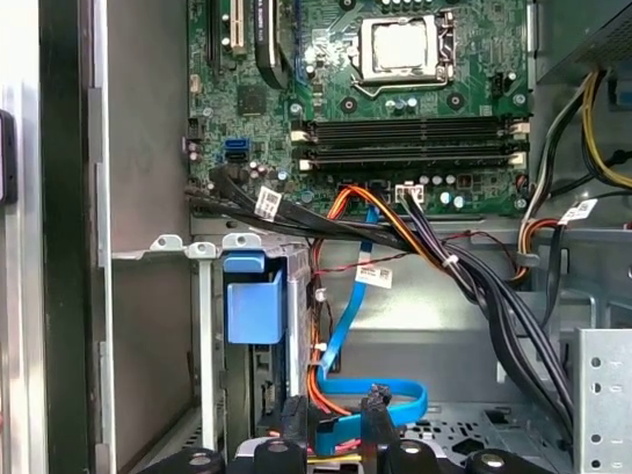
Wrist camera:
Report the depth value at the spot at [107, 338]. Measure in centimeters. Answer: 19.3 centimeters
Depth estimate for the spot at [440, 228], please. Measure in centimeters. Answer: 33.1 centimeters
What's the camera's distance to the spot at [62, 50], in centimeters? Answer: 18.6 centimeters
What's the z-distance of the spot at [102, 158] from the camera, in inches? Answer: 7.4 inches
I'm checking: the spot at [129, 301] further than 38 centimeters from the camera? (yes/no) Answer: no
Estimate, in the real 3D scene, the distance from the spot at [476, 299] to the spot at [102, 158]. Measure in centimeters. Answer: 21.0 centimeters
